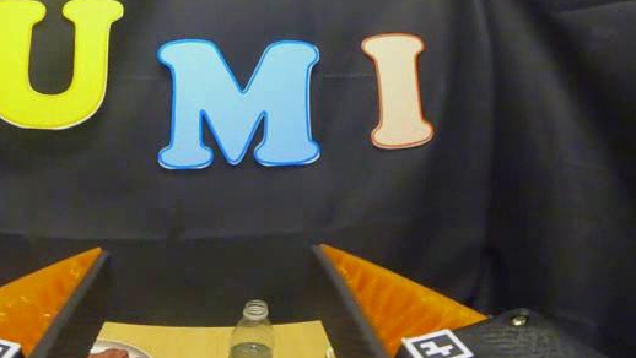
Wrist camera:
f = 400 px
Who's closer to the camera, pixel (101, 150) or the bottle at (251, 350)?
The bottle at (251, 350).
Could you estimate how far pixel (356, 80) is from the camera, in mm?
About 850 millimeters.
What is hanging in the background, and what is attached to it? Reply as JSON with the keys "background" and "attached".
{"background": "black cloth", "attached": "large colorful letters"}
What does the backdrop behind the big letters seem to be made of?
Dark fabric
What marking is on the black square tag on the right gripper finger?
A white, blocky cross-like pattern
